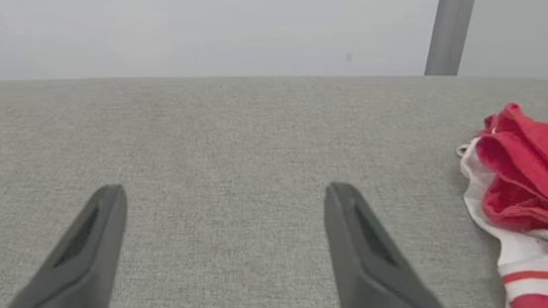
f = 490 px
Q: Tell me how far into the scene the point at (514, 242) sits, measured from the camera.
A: 25.5 cm
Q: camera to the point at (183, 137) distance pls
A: 34.0 cm
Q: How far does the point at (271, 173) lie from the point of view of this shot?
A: 30.9 cm
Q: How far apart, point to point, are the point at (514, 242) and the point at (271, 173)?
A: 13.2 cm
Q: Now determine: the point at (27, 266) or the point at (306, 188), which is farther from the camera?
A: the point at (306, 188)
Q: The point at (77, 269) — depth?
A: 8.0 cm
